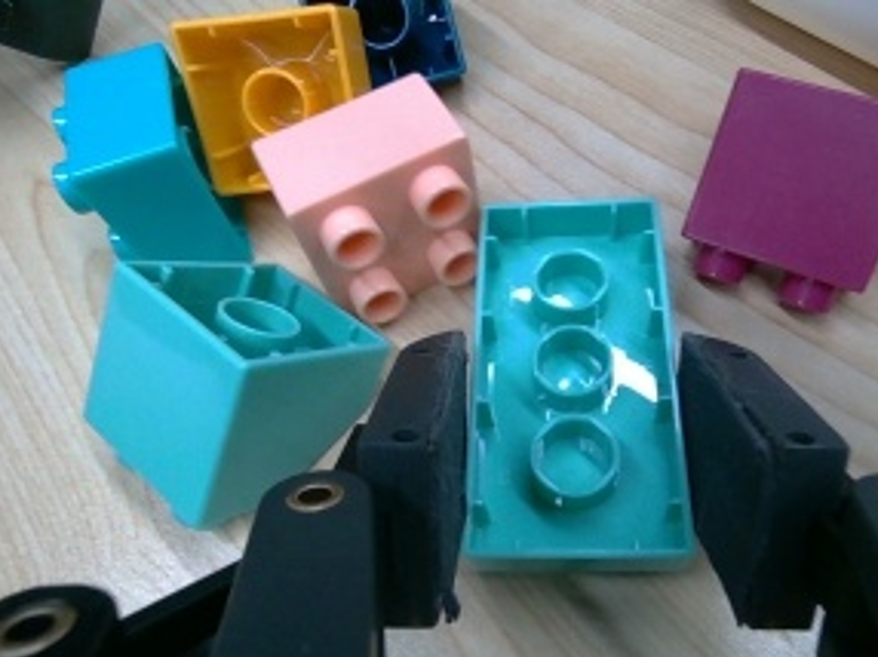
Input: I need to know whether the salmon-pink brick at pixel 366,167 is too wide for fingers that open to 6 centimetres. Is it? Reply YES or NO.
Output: NO
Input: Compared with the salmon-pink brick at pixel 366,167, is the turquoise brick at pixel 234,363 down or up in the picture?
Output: down
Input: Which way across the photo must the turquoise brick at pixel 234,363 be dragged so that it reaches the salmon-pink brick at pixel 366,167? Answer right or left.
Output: right
